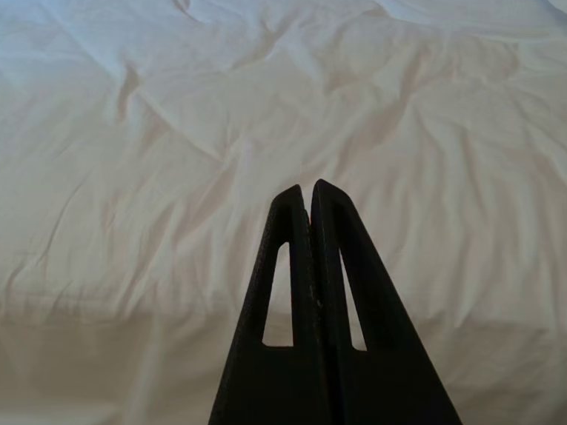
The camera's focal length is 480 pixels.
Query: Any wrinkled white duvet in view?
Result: Yes
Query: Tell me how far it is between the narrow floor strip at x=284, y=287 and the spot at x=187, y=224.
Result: I can't tell, because I don't see any narrow floor strip.
